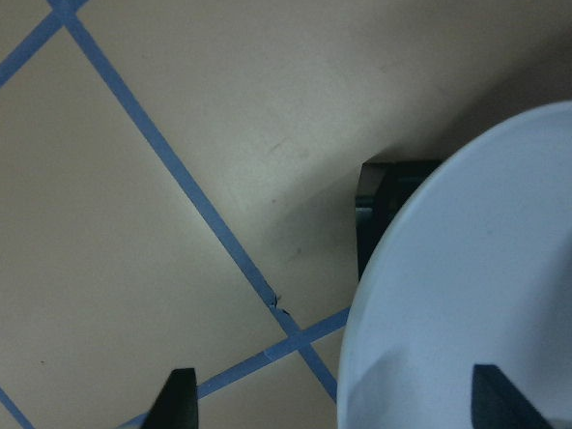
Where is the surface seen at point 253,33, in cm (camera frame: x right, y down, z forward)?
(-1.6, -9.3, 23.0)

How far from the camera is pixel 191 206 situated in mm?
264

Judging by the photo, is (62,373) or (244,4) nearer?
(244,4)

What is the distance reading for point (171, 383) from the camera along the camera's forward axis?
0.441 ft

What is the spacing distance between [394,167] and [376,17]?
7.3cm

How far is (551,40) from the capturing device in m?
0.204

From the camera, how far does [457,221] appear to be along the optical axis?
179mm

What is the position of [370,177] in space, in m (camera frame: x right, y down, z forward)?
(0.038, -0.017, 0.203)

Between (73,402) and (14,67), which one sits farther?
(73,402)

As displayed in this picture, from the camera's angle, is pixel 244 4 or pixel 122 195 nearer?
pixel 244 4

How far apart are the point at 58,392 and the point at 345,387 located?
25.7cm

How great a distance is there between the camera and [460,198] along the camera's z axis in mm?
174

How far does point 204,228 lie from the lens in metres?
0.267

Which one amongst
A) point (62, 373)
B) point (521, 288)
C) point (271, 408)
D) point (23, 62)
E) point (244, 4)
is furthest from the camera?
point (62, 373)

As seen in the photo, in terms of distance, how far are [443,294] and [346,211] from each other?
0.075 meters

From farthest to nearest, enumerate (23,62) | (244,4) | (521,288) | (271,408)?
(271,408)
(23,62)
(244,4)
(521,288)

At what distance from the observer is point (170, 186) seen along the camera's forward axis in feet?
0.864

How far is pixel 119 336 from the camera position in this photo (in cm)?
30.2

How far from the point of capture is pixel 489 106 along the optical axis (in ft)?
0.711

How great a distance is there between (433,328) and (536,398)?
2.99 inches

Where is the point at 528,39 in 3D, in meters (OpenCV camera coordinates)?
(0.112, -0.082, 0.205)

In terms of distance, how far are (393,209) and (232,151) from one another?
0.348ft

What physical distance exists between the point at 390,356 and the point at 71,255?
213mm
